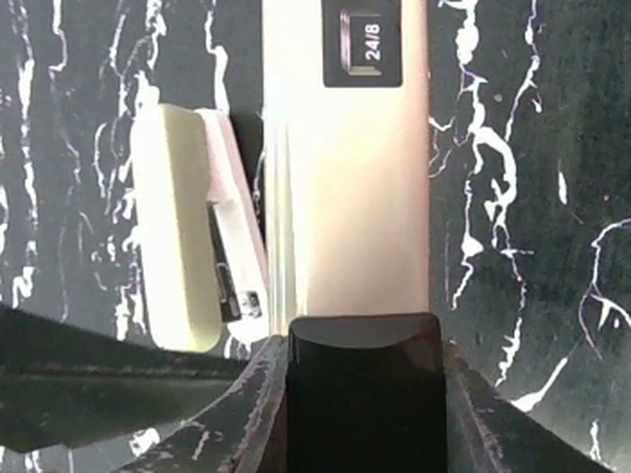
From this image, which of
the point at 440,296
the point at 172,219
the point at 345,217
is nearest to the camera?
the point at 345,217

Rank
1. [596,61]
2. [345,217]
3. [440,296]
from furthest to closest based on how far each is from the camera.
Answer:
[440,296] > [596,61] > [345,217]

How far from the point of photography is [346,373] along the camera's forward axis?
0.11 meters

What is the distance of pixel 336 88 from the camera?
11.4cm

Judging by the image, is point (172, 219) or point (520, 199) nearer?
point (520, 199)

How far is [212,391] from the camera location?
0.612ft

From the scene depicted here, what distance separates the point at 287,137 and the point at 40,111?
36.2 cm

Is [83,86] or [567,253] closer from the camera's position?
[567,253]

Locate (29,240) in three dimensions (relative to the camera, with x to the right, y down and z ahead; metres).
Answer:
(-0.179, 0.003, 0.461)

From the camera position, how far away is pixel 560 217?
0.728ft

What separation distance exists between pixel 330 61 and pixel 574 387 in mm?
157

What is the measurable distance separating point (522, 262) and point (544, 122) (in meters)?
0.05

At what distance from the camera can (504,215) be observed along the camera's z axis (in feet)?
0.77

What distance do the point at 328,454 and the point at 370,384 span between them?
0.045 ft

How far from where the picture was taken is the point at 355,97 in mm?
114

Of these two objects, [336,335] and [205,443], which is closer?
[205,443]

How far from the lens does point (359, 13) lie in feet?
0.38

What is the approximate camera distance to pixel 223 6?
321 millimetres

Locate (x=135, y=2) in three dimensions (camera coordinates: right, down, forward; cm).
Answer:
(-8.9, -11.6, 36.4)

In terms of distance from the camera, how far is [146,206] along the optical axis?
0.30m

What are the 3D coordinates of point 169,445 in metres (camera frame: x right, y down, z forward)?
(-0.019, 0.027, 0.091)

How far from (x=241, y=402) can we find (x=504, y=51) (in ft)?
0.55

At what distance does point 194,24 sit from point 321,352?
25.6 cm
